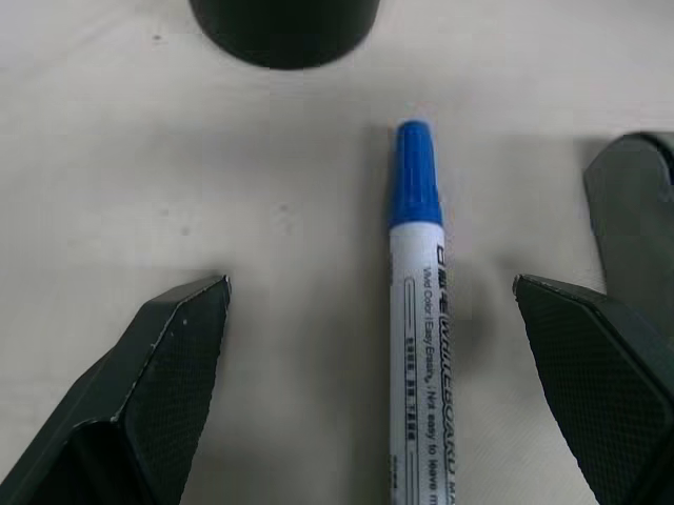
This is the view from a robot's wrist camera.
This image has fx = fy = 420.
The camera is separated from the blue-capped marker at pixel (420,315) by 94 mm.
The camera is separated from the point at (325,482) by 90 mm.
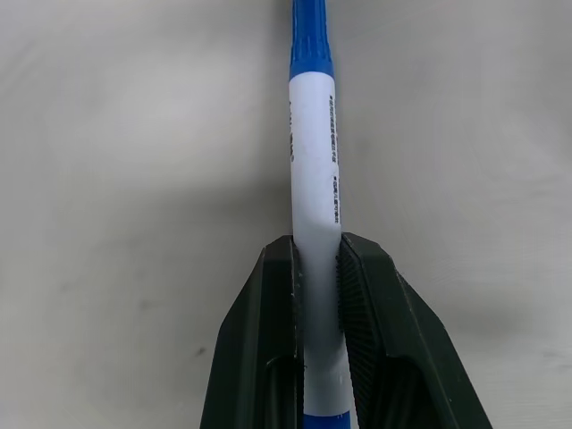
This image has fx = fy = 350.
The camera is separated from the blue marker at pixel (314,170) by 89 mm.
The camera is separated from the point at (428,72) by 112 mm.
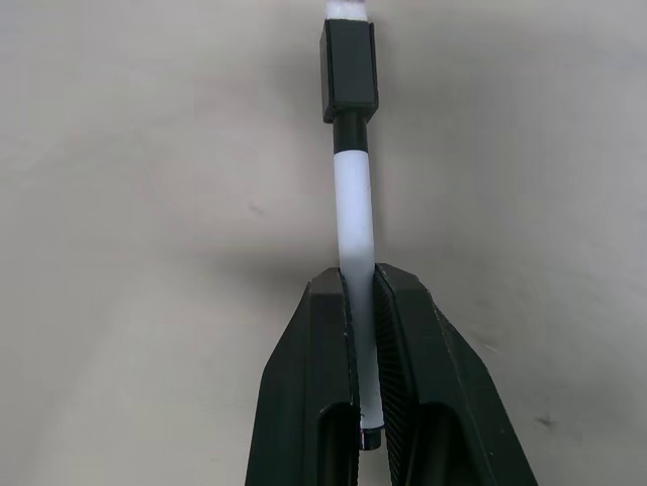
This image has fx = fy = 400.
The camera is separated from the dark-ended marker at pixel (352,214) by 97 mm.
The camera is separated from the point at (531,436) by 106 mm.
